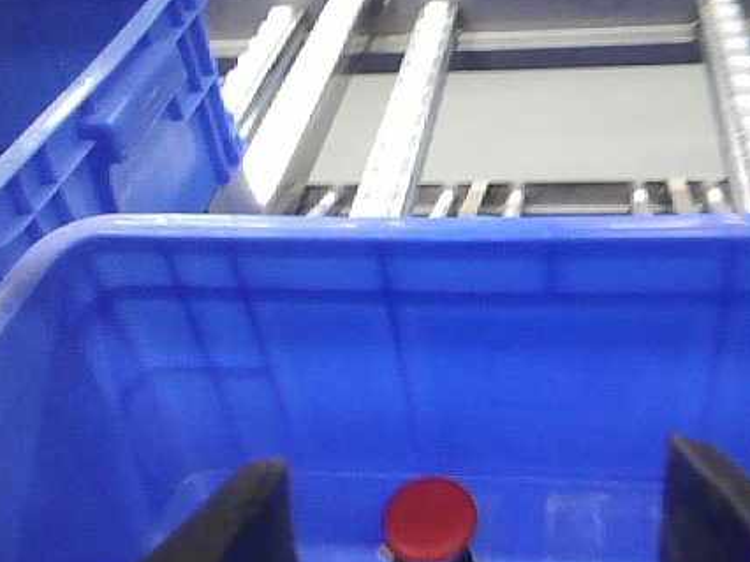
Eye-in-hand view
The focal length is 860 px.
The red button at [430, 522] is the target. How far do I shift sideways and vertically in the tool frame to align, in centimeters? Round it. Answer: left: 1, down: 13
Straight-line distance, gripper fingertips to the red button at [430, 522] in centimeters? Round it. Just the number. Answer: 23
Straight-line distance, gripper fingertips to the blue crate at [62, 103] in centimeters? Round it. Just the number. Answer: 41
